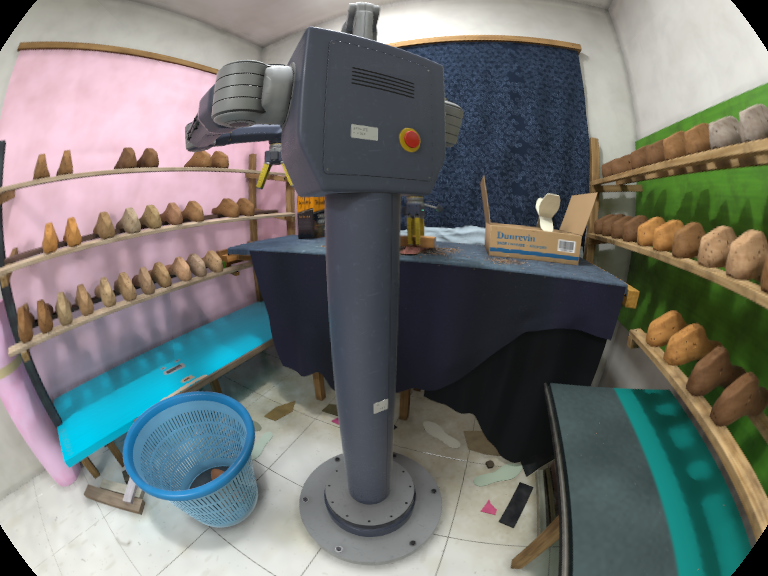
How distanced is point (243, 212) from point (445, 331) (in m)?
1.207

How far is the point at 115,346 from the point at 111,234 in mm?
760

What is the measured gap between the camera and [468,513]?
2.463 ft

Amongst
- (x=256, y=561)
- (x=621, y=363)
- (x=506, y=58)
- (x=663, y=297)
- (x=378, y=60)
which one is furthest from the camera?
(x=621, y=363)

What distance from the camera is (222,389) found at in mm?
1432

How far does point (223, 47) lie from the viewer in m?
1.153

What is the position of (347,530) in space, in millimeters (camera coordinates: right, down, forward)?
(-123, 820, 656)

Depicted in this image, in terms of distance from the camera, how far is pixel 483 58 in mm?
1006

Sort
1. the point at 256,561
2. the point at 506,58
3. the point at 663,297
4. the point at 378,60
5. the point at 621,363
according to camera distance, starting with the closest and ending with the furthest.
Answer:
the point at 378,60, the point at 256,561, the point at 663,297, the point at 506,58, the point at 621,363

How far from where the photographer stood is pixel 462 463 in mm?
1006

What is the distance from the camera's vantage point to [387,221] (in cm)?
47.4

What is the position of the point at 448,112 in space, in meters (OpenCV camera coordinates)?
(0.154, -0.420, 0.545)

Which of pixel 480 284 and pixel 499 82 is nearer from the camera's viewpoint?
pixel 480 284

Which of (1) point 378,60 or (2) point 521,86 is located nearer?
(1) point 378,60

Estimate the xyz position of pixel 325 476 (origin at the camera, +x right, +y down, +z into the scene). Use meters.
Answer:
(-0.236, 0.762, 0.899)

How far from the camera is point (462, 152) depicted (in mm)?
1247

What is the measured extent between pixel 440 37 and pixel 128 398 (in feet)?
7.773

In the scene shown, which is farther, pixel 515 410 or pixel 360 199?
pixel 515 410

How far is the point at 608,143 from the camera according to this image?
92.5cm

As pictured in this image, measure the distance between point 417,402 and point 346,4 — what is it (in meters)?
2.566

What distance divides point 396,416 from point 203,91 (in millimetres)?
2341

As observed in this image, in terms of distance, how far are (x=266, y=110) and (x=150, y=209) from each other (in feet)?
2.907

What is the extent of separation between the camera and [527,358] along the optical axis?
0.844 meters
